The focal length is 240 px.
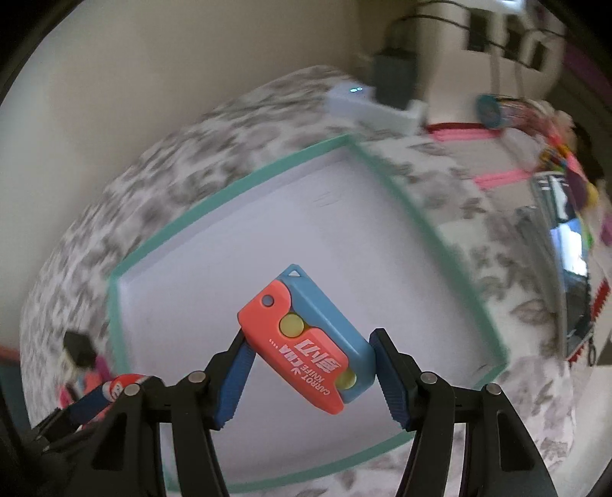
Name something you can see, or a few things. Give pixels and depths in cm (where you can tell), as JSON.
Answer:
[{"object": "bottle", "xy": [122, 384]}, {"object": "tray", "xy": [229, 190], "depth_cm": 19.4}, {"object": "hard plastic knife", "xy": [306, 338], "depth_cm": 9.6}]

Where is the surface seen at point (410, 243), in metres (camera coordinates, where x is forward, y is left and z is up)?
(0.175, -0.079, 0.021)

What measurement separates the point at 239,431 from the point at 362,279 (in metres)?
0.154

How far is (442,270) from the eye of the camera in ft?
0.507

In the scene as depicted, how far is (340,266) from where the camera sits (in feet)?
0.585

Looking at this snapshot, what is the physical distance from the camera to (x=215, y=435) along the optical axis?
0.480ft

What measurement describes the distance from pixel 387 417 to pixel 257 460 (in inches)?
4.13

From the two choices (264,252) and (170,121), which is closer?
(264,252)

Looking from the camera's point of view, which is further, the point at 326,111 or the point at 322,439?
the point at 326,111

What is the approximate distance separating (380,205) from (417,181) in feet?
0.166

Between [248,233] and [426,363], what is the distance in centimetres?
17.9

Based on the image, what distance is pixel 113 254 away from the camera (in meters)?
0.241

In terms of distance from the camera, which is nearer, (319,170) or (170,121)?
(319,170)

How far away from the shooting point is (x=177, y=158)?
27.8cm

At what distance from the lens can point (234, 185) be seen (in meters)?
0.192

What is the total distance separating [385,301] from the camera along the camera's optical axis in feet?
0.536

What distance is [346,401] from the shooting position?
99mm

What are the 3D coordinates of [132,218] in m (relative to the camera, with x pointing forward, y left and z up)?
(0.241, 0.235, 0.067)
